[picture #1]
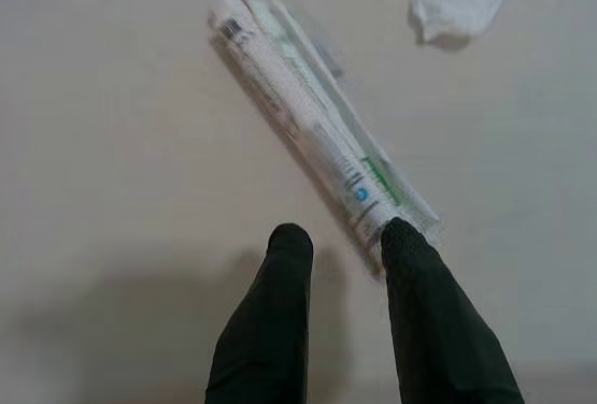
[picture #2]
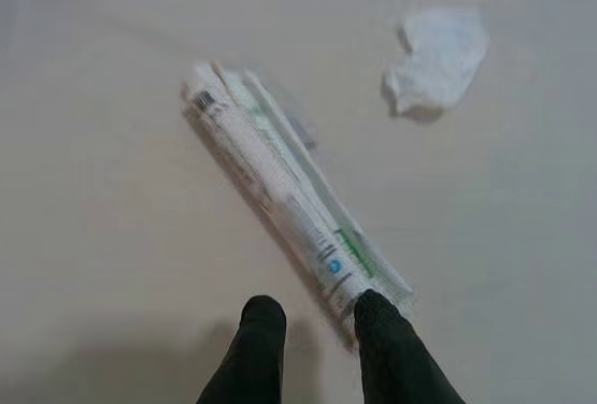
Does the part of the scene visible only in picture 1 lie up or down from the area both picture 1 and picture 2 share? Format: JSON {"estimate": "down"}
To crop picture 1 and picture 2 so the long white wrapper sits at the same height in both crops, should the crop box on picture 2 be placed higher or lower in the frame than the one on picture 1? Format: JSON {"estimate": "lower"}
